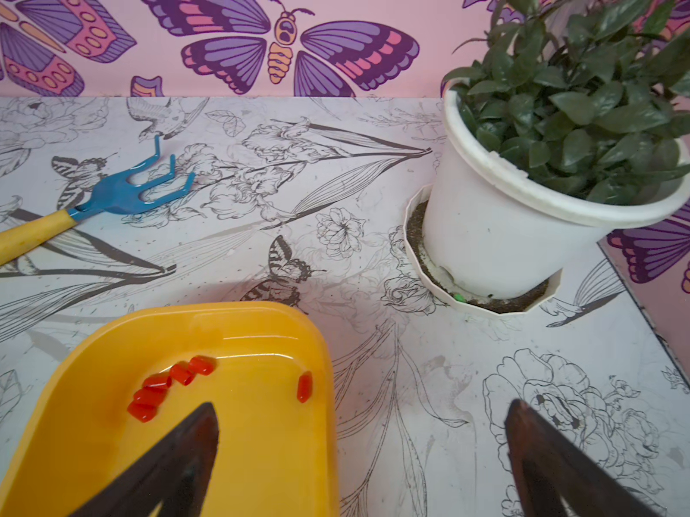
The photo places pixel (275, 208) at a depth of 0.337 meters.
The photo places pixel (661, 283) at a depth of 0.315 meters.
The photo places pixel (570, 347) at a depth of 0.264 meters.
